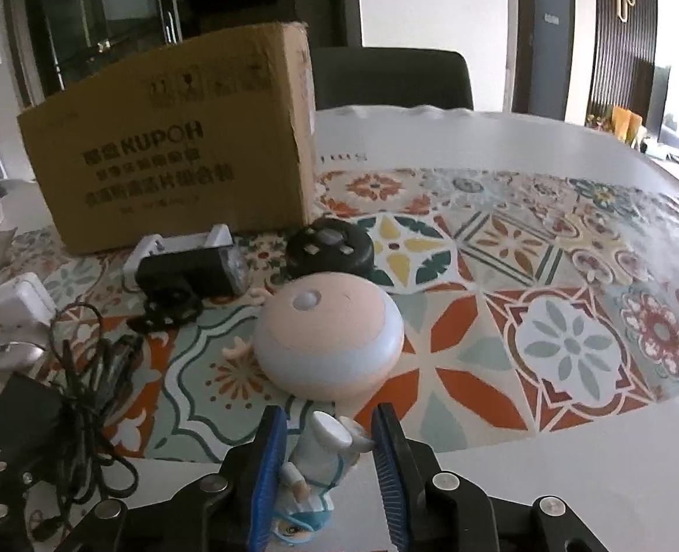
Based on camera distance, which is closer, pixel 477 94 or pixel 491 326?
pixel 491 326

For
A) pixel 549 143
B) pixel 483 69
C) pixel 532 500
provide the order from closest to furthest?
pixel 532 500 < pixel 549 143 < pixel 483 69

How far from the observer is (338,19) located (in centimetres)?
120.8

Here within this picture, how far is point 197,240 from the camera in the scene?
25.6cm

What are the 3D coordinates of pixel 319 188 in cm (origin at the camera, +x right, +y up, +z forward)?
(-1.9, 8.2, 33.0)

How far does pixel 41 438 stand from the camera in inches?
3.81

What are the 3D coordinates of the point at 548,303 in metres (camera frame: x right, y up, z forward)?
(0.131, -0.013, 0.199)

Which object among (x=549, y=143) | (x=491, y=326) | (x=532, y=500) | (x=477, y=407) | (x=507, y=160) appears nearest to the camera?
(x=532, y=500)

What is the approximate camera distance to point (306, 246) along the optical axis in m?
0.209

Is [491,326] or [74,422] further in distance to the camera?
[491,326]

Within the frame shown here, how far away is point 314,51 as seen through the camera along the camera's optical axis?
700 millimetres

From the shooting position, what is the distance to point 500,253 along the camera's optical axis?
0.240 m

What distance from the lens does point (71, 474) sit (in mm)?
95

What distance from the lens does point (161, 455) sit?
13.5 centimetres

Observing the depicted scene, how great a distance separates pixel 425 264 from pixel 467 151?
25.0 cm

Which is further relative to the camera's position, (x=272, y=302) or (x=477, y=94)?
(x=477, y=94)

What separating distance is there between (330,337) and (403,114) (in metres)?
0.510

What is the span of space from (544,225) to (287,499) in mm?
284

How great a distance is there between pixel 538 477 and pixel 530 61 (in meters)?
3.935

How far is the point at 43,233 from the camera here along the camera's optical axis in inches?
13.52

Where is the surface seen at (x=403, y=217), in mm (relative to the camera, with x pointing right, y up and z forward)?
(50, 47, 281)

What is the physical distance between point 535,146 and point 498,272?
1.108ft

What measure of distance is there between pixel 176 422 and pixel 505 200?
31.1cm
